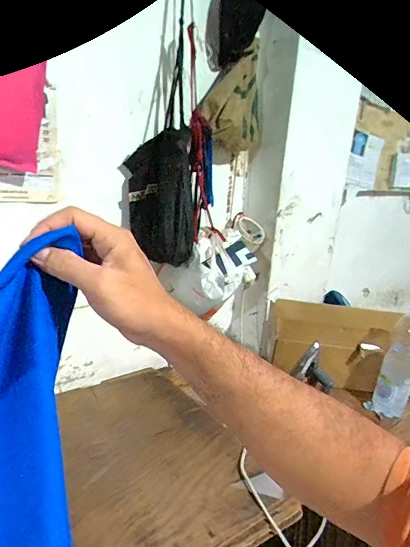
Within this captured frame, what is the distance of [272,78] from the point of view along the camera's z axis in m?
1.118

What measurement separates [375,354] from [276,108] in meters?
0.792

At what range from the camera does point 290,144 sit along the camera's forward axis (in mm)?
1657

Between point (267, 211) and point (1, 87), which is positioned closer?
point (1, 87)

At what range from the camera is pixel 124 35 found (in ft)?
3.501

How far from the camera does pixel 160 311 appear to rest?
0.302 m

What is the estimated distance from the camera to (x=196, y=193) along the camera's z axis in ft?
3.633

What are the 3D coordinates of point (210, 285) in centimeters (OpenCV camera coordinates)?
(1.5, 3.1, 102.5)

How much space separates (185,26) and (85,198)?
0.539 meters

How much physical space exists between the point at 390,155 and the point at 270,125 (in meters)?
0.725

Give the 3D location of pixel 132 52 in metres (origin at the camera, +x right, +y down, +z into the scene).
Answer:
(-0.203, -0.615, 1.069)

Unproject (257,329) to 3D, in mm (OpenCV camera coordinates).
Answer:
(186, 196, 1352)

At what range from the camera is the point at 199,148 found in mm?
1062

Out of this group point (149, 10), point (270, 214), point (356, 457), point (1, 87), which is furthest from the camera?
point (270, 214)

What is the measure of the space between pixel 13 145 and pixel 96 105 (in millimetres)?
380

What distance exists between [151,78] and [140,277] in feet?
3.082

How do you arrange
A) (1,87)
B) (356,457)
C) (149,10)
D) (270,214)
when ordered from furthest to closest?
(270,214) > (149,10) > (1,87) > (356,457)

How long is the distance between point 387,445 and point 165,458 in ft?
2.405

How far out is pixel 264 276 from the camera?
4.237 ft

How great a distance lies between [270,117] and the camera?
1.142 m

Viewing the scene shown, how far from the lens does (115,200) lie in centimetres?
112.0

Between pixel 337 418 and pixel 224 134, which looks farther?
pixel 224 134
